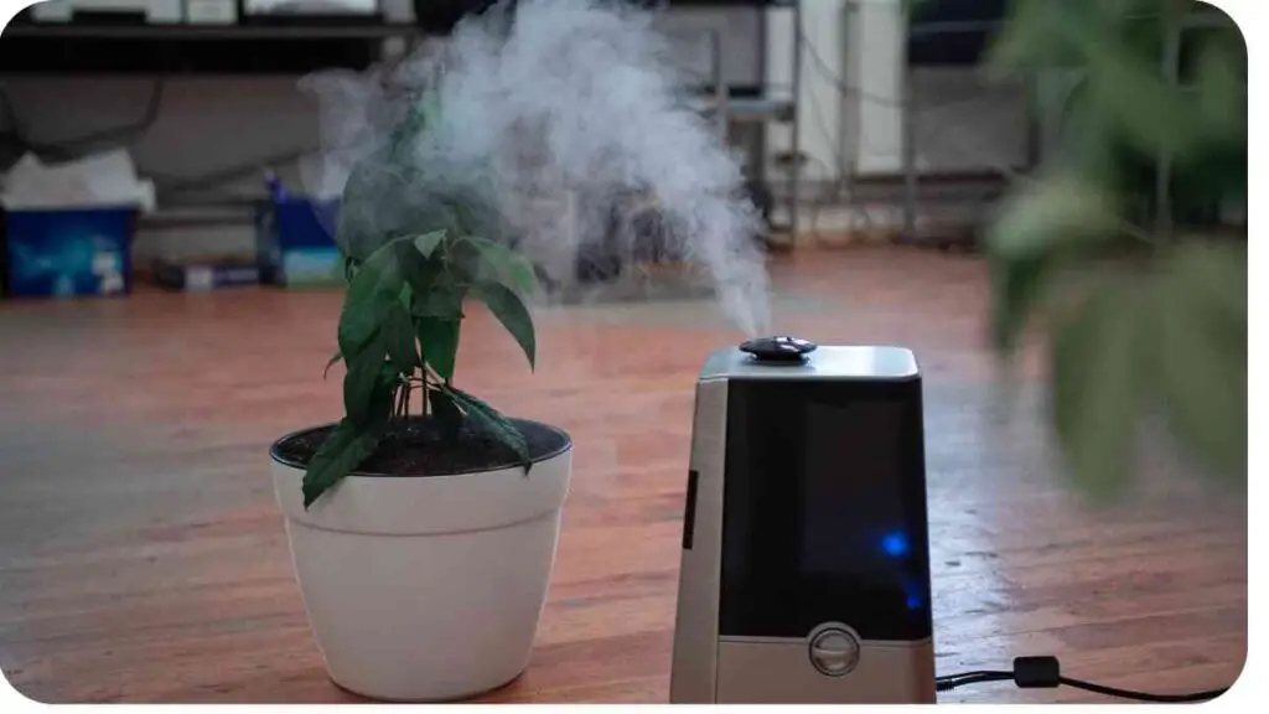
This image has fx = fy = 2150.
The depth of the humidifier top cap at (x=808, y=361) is 6 ft.
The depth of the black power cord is 7 ft.
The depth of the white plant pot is 6 ft.
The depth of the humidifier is 6 ft.
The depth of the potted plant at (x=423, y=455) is 6 ft.
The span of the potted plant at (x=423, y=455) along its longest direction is 2 ft.
